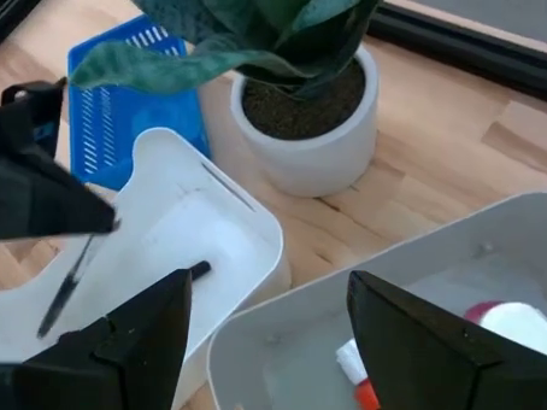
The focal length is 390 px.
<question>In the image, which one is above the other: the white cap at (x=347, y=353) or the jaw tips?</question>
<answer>the jaw tips</answer>
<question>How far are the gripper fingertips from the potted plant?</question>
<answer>approx. 15.4cm</answer>
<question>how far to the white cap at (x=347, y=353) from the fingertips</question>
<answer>approx. 14.4cm</answer>
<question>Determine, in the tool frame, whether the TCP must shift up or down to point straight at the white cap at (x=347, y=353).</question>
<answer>down</answer>
